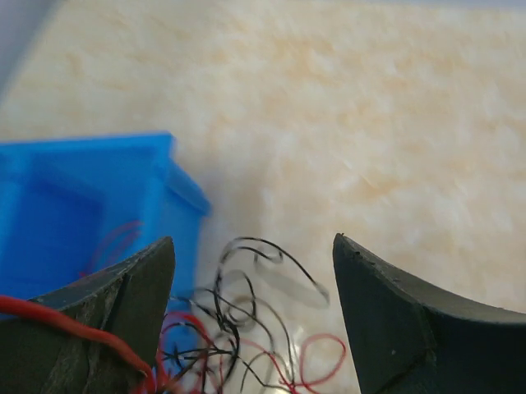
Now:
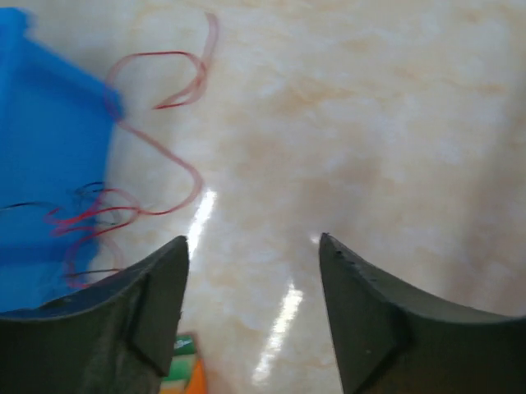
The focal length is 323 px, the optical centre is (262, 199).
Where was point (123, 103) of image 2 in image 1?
[207, 198]
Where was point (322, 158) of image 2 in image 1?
[402, 235]
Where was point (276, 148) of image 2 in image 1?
[360, 229]
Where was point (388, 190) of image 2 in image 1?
[463, 256]
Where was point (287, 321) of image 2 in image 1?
hidden
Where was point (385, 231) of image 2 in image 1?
[469, 289]
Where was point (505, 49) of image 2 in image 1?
[519, 148]
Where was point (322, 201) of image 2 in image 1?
[410, 270]
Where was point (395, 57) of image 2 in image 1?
[442, 155]
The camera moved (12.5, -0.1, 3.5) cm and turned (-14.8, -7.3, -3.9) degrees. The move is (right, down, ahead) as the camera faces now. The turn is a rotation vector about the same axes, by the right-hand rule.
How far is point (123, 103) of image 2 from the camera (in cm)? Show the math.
Same point in image 1: (207, 198)
Lens distortion: small
Without the rotation = (207, 198) rotated by (14.8, 7.3, 3.9) degrees = (251, 111)
Parallax in x = 251 − 123 = 128 px
Pixels from centre = 251 − 262 = -11 px
Depth = (focal length × move right − pixels from centre × move ahead) ÷ parallax = (323 × 12.5 − (-11) × 3.5) ÷ 128 = (4037.5 − (-38.5)) ÷ 128 = 4076 ÷ 128 = 31.8 cm
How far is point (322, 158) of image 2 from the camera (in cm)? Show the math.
Same point in image 1: (402, 235)
Lens distortion: small
Without the rotation = (402, 235) rotated by (14.8, 7.3, 3.9) degrees = (454, 162)
Parallax in x = 454 − 322 = 132 px
Pixels from centre = 454 − 262 = 192 px
Depth = (focal length × move right − pixels from centre × move ahead) ÷ parallax = (323 × 12.5 − 192 × 3.5) ÷ 132 = (4037.5 − 672) ÷ 132 = 3365.5 ÷ 132 = 25.5 cm
